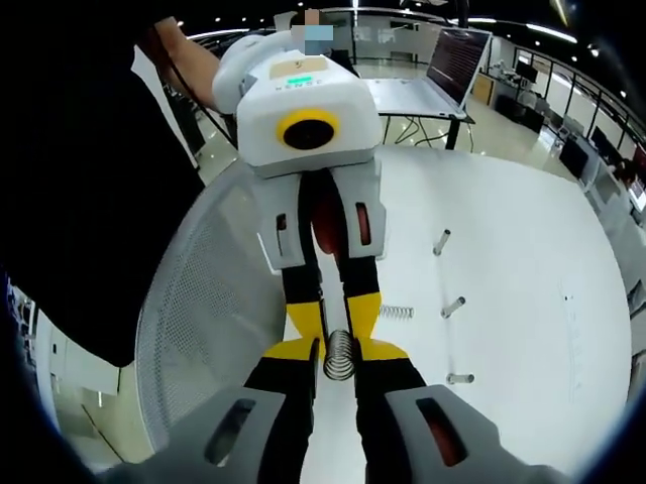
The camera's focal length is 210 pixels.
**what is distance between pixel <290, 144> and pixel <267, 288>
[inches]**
13 inches.

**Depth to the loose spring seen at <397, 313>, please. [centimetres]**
29 centimetres.

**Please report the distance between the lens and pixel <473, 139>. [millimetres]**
2011 millimetres.

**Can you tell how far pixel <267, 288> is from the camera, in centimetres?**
38 centimetres.

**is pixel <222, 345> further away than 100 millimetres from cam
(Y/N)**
Y.

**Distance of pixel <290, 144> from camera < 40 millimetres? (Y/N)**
N.

